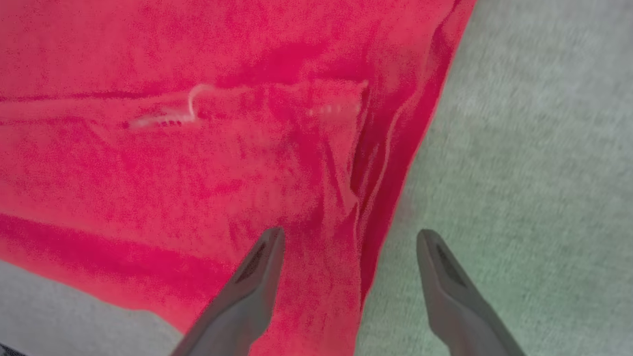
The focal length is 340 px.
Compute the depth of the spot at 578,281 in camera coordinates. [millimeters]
101 millimeters
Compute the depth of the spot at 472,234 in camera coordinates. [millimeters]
107 millimeters
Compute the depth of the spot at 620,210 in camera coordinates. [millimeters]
97 millimeters
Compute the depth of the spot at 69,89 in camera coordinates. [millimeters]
128 millimeters
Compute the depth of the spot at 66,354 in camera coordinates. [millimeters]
170 millimeters
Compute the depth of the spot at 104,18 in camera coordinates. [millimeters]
122 millimeters
